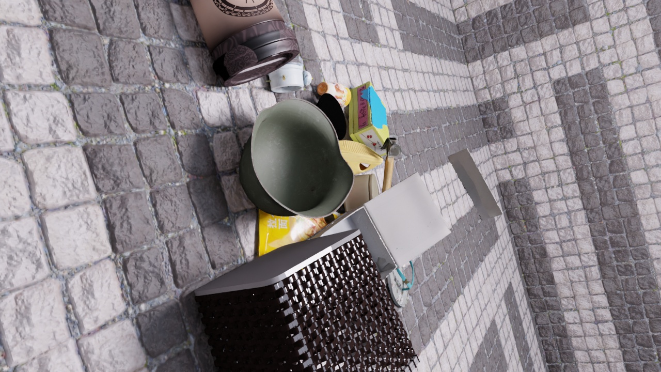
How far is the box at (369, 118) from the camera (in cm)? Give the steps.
Edge pixels: (369, 81), (371, 149)
True size ≈ 19.7 cm
Size in the image = √((371 − 369)² + (149 − 81)²) = 68 px
Focal length ≈ 470 px
Depth = focal length × true size / size in the image = 470 × 19.7 / 68 = 136.2 cm
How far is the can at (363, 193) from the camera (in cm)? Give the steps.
Edge pixels: (343, 205), (378, 183)
True size ≈ 10.8 cm
Size in the image = √((378 − 343)² + (205 − 183)²) = 41 px
Depth = focal length × true size / size in the image = 470 × 10.8 / 41 = 123.8 cm
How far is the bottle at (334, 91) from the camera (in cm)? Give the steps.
Edge pixels: (318, 84), (350, 101)
True size ≈ 9.6 cm
Size in the image = √((350 − 318)² + (101 − 84)²) = 36 px
Depth = focal length × true size / size in the image = 470 × 9.6 / 36 = 125.3 cm
